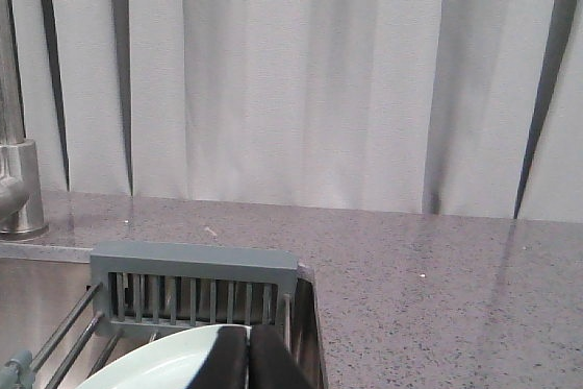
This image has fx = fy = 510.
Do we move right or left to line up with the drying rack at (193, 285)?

left

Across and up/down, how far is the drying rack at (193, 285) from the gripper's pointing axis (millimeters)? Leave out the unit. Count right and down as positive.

-46, 135

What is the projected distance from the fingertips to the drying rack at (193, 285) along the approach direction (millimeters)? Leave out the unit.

299

